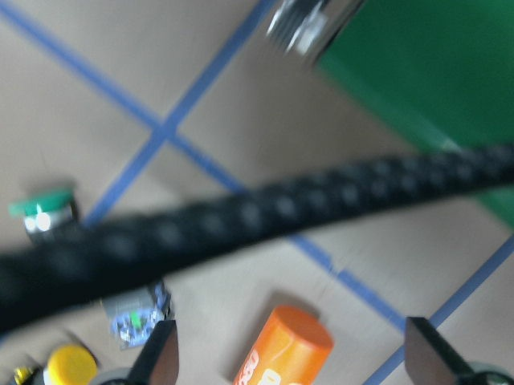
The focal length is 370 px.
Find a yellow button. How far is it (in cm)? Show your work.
Location: (72, 365)
Opposite edges: (47, 364), (95, 364)
Size in the image = 95 - 47 = 48 px
Real size: about 3.4 cm
Distance = focal length * real size / size in the image = 370 * 3.4 / 48 = 26.2 cm
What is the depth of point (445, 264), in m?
0.266
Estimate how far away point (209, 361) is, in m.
0.282
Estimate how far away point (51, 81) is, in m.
0.250
